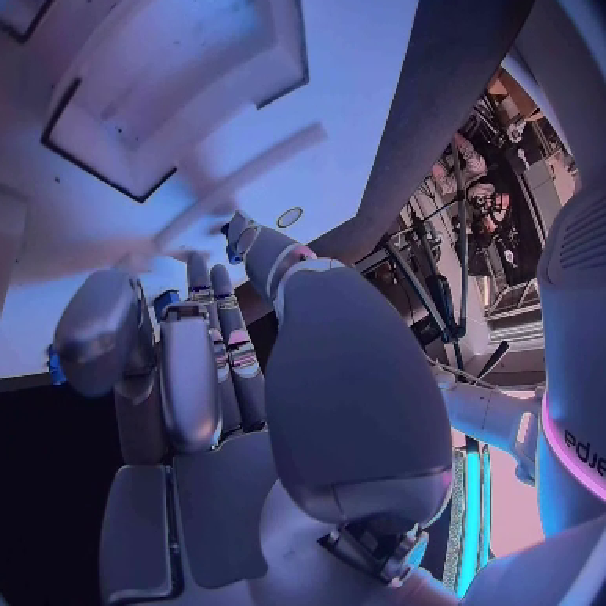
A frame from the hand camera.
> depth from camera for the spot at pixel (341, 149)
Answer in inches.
approximately 5.0 inches
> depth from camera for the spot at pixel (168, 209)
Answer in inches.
approximately 3.6 inches
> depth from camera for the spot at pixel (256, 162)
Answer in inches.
approximately 3.9 inches
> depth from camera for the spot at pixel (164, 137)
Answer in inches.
approximately 2.0 inches
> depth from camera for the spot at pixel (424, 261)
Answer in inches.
approximately 29.3 inches
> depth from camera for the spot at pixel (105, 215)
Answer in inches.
approximately 2.6 inches
